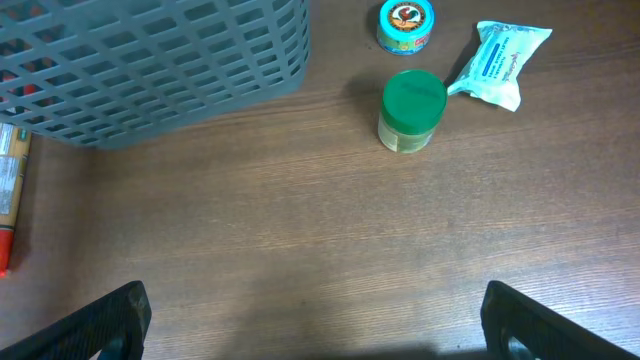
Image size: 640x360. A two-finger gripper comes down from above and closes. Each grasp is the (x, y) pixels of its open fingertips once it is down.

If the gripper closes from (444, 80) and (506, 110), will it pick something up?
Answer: No

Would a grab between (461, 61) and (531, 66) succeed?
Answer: Yes

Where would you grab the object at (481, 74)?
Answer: [[464, 55], [526, 77]]

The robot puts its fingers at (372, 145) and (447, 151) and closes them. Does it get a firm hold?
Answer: No

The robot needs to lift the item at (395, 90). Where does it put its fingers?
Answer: [[373, 102], [449, 122]]

